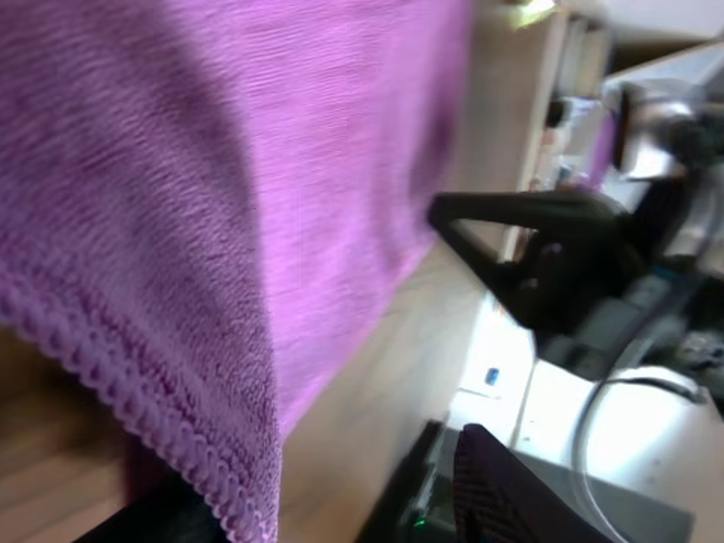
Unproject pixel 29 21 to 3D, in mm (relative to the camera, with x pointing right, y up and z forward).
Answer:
(-51, 38, 73)

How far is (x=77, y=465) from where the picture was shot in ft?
0.343

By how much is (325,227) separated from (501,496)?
0.133 meters

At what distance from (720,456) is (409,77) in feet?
10.490

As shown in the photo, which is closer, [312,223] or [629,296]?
[312,223]

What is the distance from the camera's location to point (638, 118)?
0.212 metres

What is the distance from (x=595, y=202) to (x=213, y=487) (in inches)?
8.98

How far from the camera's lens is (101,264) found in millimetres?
86

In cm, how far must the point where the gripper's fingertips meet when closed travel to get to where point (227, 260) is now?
5.3

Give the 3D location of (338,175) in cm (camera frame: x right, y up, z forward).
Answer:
(-0.9, 3.7, 18.8)

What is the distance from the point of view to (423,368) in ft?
1.658

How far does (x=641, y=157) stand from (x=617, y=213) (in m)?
0.034

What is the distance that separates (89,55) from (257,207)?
64 millimetres

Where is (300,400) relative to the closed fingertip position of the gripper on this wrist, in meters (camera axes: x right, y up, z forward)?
(-0.024, -0.023, 0.118)

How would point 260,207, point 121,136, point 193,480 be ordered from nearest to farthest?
1. point 193,480
2. point 121,136
3. point 260,207

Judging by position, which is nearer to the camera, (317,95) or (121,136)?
(121,136)

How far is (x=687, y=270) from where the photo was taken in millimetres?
230

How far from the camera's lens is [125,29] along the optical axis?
87 mm

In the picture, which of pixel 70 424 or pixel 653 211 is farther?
pixel 653 211

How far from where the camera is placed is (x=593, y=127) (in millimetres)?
1256

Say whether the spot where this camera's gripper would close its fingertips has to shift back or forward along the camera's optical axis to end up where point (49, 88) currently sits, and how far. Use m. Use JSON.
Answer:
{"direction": "back", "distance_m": 0.018}

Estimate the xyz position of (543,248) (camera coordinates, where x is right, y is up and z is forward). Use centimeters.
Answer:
(9.0, 1.2, 24.5)

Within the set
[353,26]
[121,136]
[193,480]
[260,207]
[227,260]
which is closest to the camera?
[193,480]

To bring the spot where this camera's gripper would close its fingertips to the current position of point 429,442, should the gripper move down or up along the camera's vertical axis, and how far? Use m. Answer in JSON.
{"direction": "down", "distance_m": 0.207}

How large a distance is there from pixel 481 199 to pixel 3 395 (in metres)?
0.212

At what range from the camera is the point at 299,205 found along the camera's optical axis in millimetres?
166

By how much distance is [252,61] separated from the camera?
0.409 feet
